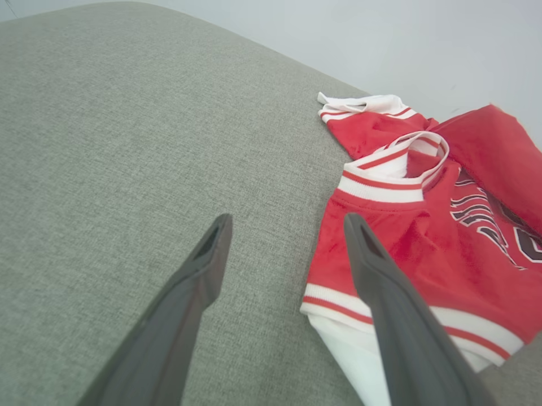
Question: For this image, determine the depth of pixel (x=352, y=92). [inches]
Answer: 14.4 inches

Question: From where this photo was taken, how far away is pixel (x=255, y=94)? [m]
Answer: 0.270 metres

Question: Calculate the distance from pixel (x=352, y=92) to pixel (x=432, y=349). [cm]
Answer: 36.6 centimetres

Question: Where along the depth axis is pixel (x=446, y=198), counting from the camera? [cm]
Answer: 21.0 centimetres

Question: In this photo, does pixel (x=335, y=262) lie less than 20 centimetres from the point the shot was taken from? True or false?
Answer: true

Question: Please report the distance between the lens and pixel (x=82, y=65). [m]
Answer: 0.231 metres

